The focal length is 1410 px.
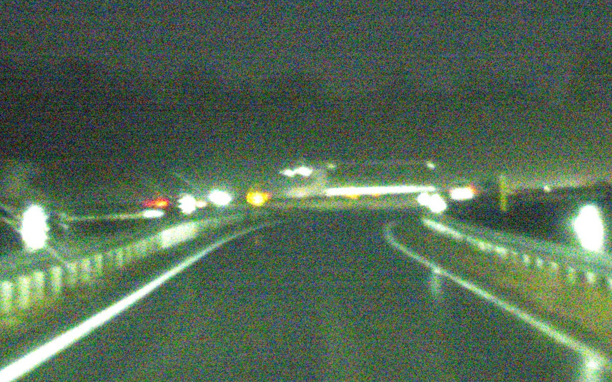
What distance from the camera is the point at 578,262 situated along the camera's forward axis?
19.0 metres

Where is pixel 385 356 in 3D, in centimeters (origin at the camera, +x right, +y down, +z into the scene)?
(75, 156, 1332)

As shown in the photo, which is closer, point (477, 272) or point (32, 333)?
point (32, 333)

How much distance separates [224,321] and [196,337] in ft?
6.59

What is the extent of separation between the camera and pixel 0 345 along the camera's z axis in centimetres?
1388

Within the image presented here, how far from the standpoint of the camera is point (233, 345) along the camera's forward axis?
14163mm

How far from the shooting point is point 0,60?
29.1 m

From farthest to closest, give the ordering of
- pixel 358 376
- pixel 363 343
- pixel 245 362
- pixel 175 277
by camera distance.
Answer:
1. pixel 175 277
2. pixel 363 343
3. pixel 245 362
4. pixel 358 376

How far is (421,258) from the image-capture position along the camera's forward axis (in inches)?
1302

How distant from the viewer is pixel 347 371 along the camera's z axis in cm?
1211

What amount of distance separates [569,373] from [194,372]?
129 inches

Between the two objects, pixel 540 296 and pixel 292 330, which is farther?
pixel 540 296

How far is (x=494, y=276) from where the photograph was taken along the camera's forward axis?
2503 centimetres

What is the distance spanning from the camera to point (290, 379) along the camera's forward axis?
11.5m

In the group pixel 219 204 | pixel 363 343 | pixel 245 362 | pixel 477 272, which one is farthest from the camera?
pixel 219 204

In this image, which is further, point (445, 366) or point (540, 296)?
point (540, 296)

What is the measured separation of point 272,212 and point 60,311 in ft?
147

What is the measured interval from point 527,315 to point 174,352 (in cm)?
587

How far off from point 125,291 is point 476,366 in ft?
32.8

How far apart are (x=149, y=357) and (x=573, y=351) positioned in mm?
4104

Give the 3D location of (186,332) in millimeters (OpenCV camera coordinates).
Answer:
(-1268, 1495, 15032)

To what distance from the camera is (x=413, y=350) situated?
540 inches

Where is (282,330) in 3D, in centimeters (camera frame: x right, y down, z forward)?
(-26, 156, 1585)
